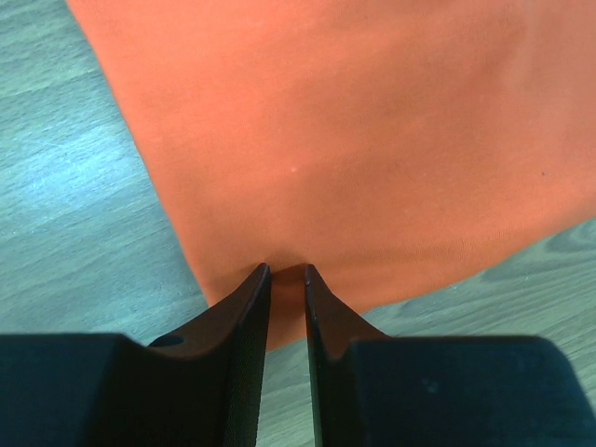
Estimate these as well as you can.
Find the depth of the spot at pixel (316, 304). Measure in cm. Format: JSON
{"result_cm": 9.9}

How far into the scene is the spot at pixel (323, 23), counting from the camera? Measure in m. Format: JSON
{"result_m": 0.133}

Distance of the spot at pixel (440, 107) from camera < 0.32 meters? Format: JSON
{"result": true}

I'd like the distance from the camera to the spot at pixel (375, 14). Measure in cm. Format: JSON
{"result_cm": 13.5}

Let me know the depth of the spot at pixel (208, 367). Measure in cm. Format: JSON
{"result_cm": 5.4}

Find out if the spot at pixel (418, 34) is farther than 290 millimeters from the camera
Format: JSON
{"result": false}

